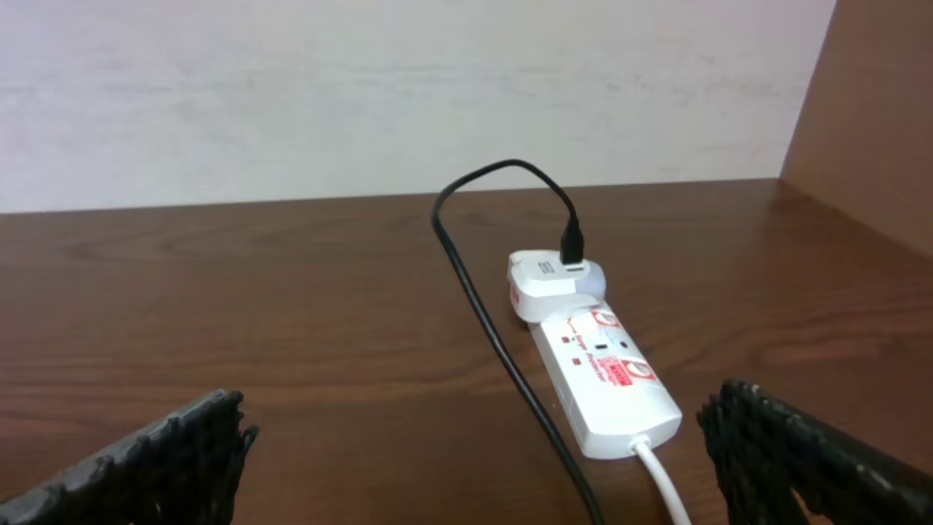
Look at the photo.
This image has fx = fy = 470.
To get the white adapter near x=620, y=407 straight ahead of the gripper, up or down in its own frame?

down

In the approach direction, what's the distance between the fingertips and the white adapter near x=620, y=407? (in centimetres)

15.0

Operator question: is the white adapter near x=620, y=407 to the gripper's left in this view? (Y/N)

N

